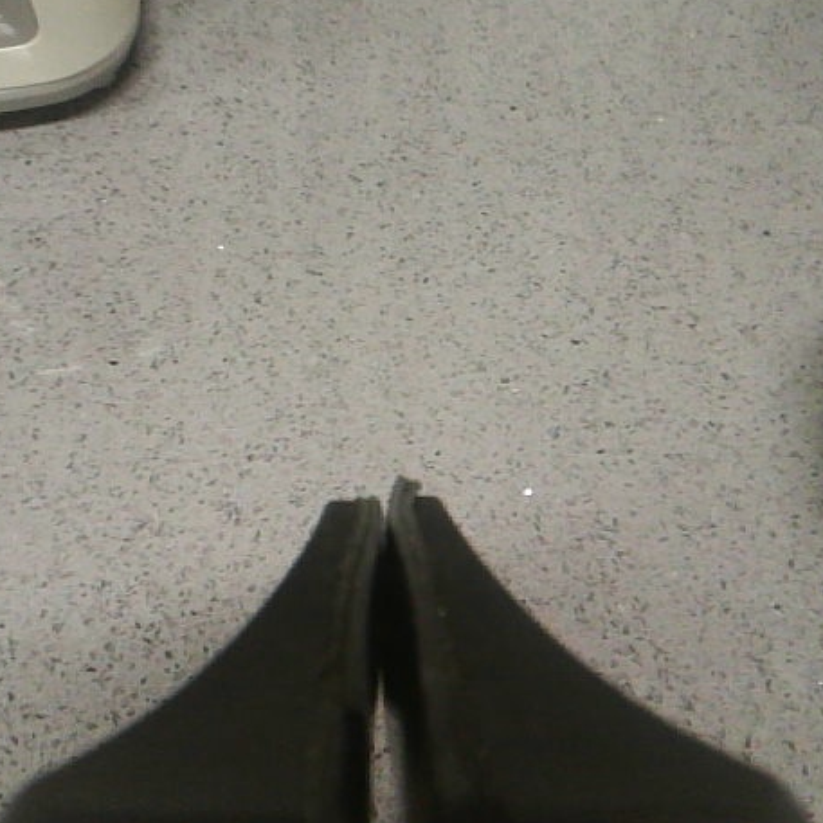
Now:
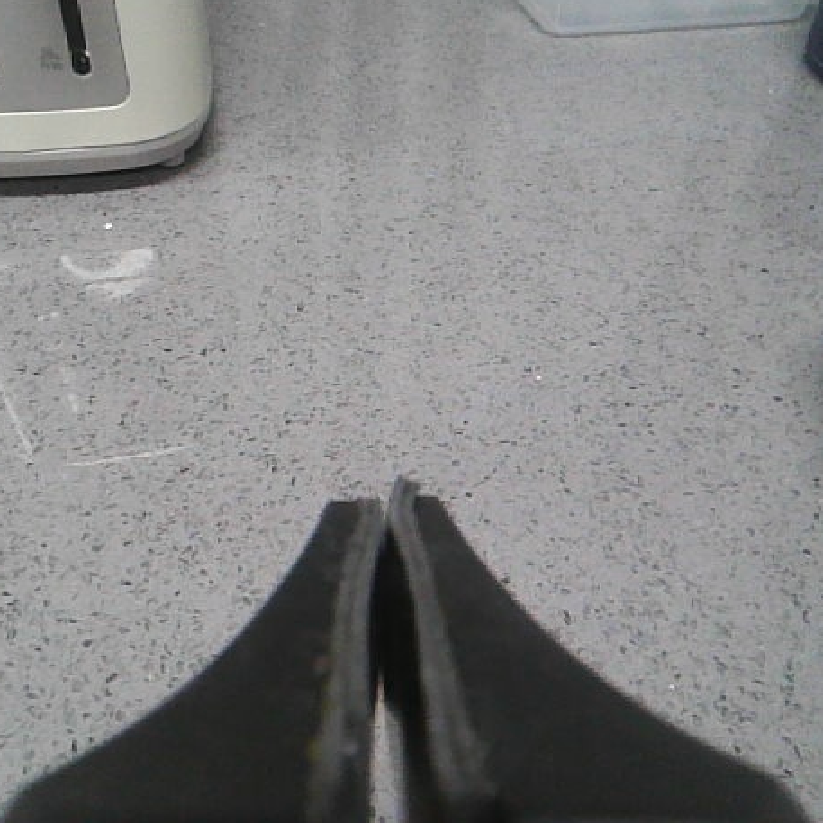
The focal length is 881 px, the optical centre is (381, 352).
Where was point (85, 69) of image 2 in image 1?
out of view
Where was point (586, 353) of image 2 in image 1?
[567, 356]
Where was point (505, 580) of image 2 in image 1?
hidden
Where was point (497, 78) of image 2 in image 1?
out of view
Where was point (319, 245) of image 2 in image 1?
[276, 206]
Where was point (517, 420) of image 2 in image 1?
[492, 450]
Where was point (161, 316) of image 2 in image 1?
[103, 315]
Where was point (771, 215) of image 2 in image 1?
[781, 149]
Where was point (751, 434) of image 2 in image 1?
[734, 461]
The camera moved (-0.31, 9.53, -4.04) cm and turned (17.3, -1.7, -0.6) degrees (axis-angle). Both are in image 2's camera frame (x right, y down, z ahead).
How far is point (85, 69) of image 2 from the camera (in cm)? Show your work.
In image 1: out of view, so can't triangulate
Depth by eye ≈ 37.2 cm
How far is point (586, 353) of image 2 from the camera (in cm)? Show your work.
In image 1: (567, 356)
Lens distortion: small
With the camera's turn undone = (567, 356) rotated by (-17.3, 1.7, 0.6) degrees = (603, 634)
Shift in y = 634 − 353 = 281 px
Pixels from centre = 634 − 352 = 282 px
Depth = (focal length × move down − pixels from centre × move ahead) / shift = (881 × 9.53 − 282 × (-4.04)) / 281 = (8395.93 − (-1139.28)) / 281 = 9535.21 / 281 = 33.9 cm
